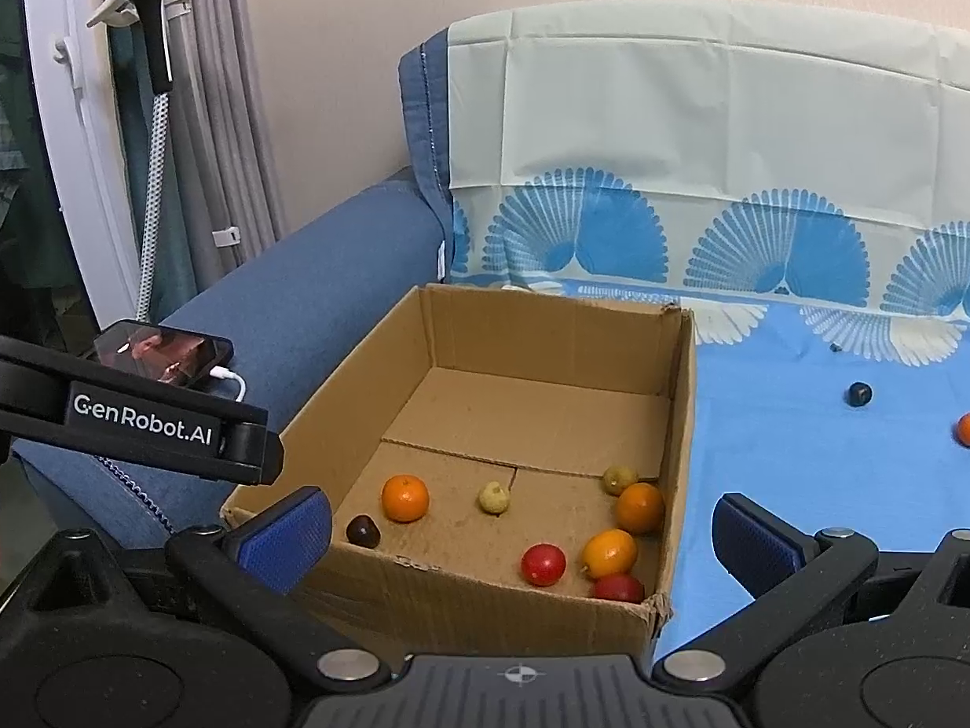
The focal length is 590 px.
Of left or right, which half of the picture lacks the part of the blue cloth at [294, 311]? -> Right
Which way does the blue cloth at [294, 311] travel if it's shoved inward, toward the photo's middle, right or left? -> Right
